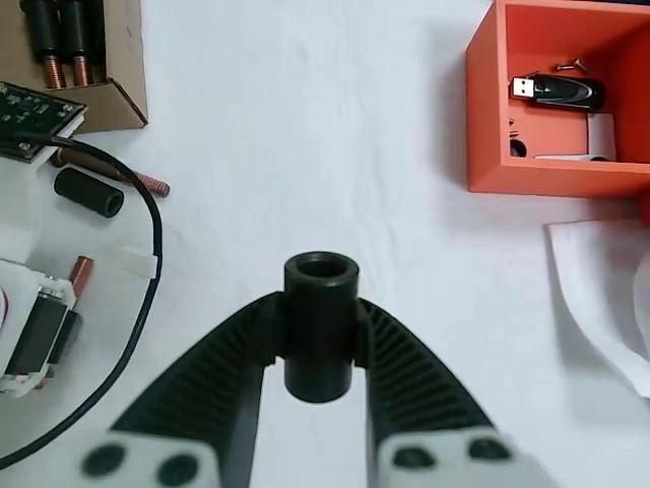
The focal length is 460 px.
[request] Would it be accurate to say the loose sleeve @ (88, 192) is farther from the camera than the upright black sleeve @ (320, 291)?
[reply] Yes.
[request] Measuring in pixels up from the bottom edge of the photo, is the upright black sleeve @ (320, 291) at a lesser height than the loose sleeve @ (88, 192)?
[reply] Yes.
